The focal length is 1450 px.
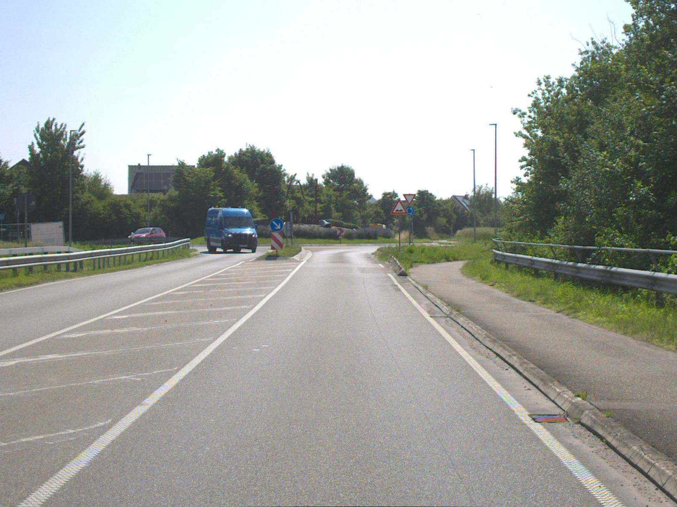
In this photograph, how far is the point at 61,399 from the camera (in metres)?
13.0

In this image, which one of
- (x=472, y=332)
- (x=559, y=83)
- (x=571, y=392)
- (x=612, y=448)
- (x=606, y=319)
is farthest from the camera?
(x=559, y=83)

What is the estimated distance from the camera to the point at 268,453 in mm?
10024

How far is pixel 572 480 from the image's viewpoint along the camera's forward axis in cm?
900

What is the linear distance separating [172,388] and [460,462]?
494 centimetres

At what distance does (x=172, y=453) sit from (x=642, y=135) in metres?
29.7

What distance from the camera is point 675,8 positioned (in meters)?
32.0

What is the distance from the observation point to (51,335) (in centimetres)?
2024

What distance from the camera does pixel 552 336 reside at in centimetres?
1969

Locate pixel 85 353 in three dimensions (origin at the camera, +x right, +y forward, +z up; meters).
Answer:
(-3.06, 17.56, -1.20)

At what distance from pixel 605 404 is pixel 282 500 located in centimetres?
476

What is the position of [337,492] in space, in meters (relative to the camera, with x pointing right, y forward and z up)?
(-0.01, 8.50, -1.39)

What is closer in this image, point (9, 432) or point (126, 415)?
point (9, 432)

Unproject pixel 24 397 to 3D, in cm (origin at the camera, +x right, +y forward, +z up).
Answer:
(-281, 1305, -128)

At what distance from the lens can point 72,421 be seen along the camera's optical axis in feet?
37.9

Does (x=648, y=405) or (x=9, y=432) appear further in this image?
(x=648, y=405)

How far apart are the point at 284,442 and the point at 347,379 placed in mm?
4421

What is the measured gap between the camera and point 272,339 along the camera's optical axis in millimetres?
20223

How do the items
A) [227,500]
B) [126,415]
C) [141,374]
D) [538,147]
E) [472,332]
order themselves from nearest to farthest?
[227,500]
[126,415]
[141,374]
[472,332]
[538,147]

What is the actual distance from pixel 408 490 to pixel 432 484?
0.86 feet

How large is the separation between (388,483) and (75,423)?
3.46m

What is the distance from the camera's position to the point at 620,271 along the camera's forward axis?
27.9 meters

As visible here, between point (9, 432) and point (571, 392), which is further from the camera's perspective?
point (571, 392)
